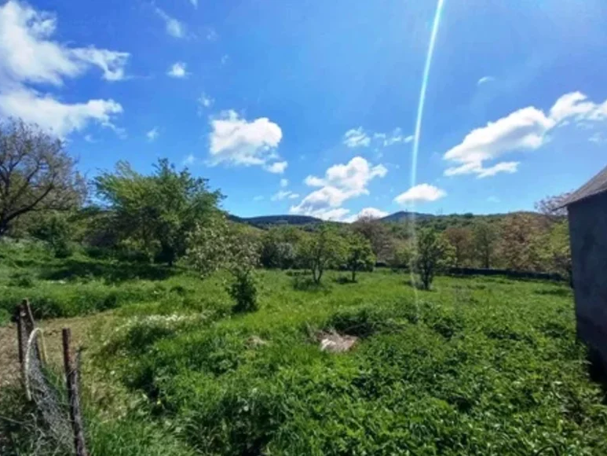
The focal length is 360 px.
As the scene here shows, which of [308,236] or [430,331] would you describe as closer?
[430,331]

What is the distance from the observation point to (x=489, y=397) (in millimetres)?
4428

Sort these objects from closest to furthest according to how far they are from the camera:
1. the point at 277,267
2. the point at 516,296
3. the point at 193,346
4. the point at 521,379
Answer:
the point at 521,379 < the point at 193,346 < the point at 516,296 < the point at 277,267

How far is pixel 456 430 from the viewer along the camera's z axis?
3690 mm

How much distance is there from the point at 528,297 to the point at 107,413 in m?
17.0

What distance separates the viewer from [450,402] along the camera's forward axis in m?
4.42

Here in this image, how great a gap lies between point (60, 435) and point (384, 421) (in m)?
3.08

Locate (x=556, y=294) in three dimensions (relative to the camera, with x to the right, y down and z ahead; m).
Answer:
(12.88, 3.39, 18.34)

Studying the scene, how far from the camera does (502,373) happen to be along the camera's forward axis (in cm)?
519

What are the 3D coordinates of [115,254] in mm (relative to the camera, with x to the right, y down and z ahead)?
(-11618, 1638, 22250)

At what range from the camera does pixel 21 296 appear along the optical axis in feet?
34.3

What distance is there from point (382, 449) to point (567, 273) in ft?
83.1

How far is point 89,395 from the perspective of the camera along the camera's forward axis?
449 centimetres

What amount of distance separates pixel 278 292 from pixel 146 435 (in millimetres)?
10610

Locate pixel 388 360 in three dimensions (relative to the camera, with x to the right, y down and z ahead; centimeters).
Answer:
(134, 209, 569)

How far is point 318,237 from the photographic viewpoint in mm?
20720

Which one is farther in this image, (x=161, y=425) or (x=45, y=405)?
(x=161, y=425)

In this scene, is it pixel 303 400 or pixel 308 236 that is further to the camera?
pixel 308 236

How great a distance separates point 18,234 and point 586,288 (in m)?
30.8

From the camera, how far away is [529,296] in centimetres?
1648

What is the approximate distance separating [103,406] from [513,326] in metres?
7.63

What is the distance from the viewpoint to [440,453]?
348 centimetres

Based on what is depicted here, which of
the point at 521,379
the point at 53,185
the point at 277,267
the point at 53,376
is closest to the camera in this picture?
the point at 53,376
